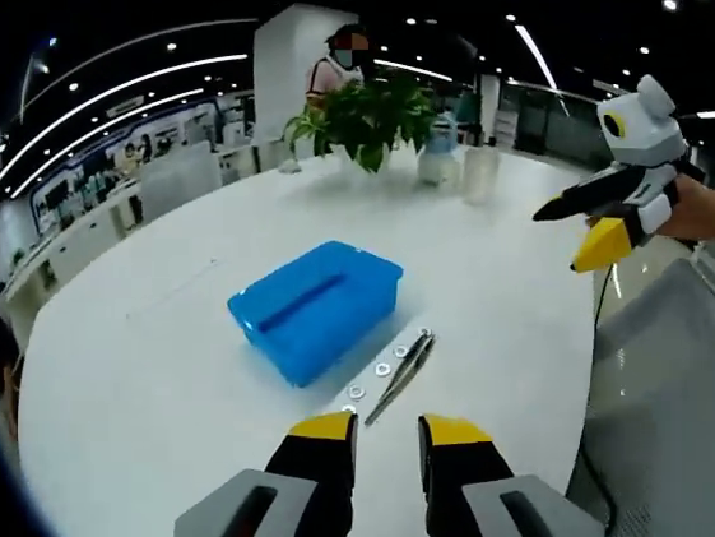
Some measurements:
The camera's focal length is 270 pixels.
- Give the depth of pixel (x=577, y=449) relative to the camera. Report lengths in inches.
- 5.4 inches
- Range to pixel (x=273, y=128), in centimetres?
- 286.1 centimetres
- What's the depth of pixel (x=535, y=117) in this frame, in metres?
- 3.998 metres
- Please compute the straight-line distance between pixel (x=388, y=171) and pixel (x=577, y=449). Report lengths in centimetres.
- 89.0 centimetres
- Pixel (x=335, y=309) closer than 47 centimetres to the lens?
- yes
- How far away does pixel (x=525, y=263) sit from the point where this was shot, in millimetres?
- 382 millimetres
